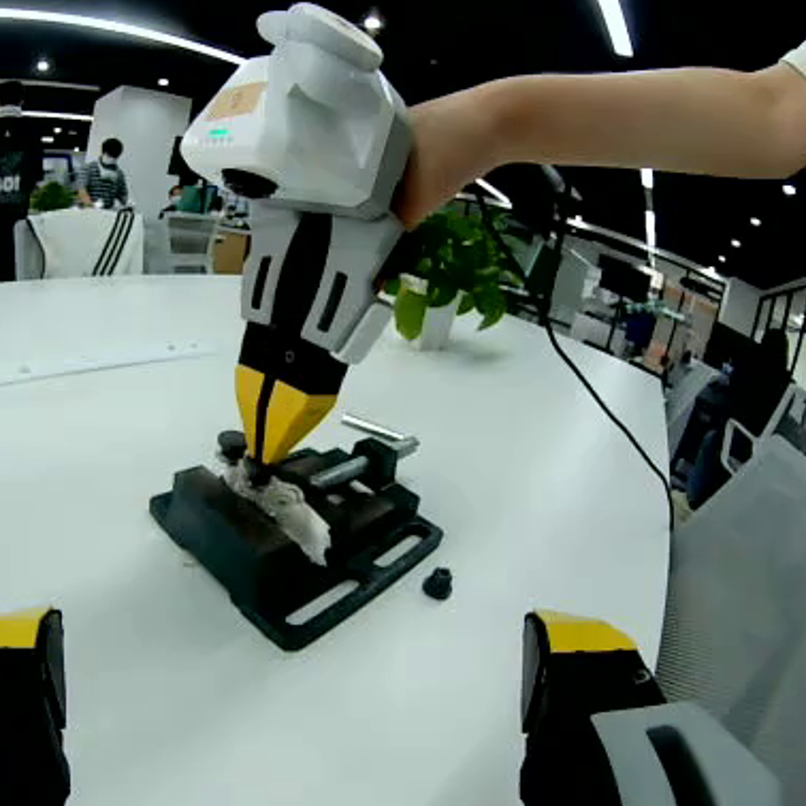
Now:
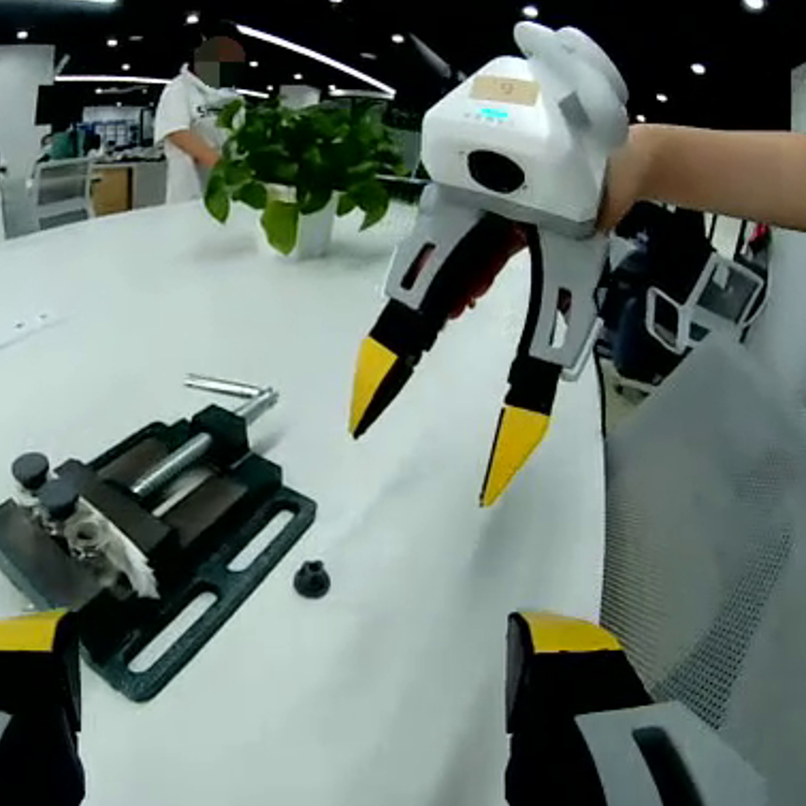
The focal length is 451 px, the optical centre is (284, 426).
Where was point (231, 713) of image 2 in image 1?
[367, 673]
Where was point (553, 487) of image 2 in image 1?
[627, 558]
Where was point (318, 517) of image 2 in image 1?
[443, 543]
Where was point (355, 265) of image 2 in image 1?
[471, 361]
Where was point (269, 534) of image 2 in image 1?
[405, 546]
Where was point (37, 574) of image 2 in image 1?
[224, 528]
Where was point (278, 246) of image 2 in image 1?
[404, 332]
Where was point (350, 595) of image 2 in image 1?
[468, 605]
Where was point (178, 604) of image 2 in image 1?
[332, 581]
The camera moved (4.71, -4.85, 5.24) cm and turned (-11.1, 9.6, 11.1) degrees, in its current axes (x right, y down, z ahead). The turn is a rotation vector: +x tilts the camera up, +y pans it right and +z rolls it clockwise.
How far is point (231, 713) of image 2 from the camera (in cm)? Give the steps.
Match in image 1: (367, 673)
Lens distortion: too large to triangulate
Depth ≈ 16.2 cm
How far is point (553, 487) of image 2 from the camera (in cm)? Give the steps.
Match in image 1: (627, 558)
Lens distortion: too large to triangulate
Depth ≈ 29.9 cm
